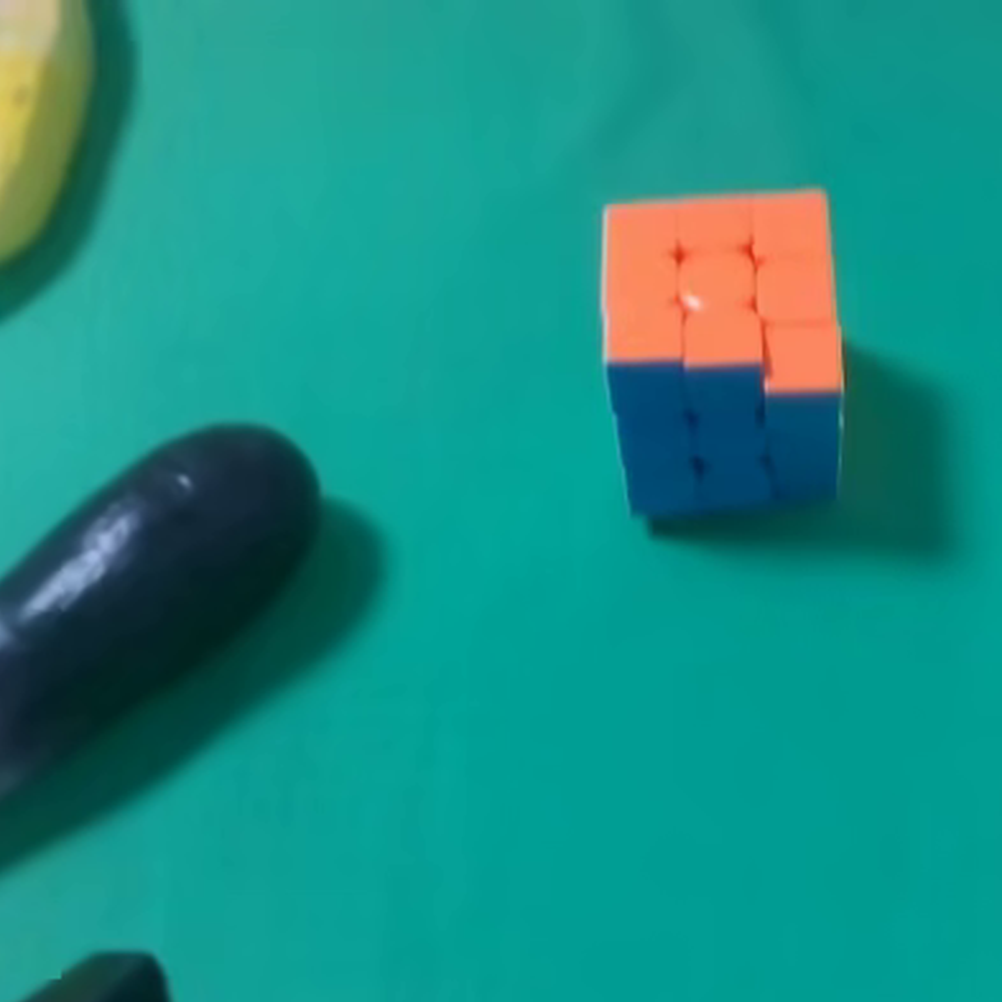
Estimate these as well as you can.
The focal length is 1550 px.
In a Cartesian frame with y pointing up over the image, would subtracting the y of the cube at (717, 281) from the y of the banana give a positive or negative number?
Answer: Positive
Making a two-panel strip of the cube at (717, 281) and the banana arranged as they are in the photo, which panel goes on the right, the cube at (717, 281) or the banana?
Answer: The cube
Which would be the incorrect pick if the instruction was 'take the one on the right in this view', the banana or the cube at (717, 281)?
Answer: The banana
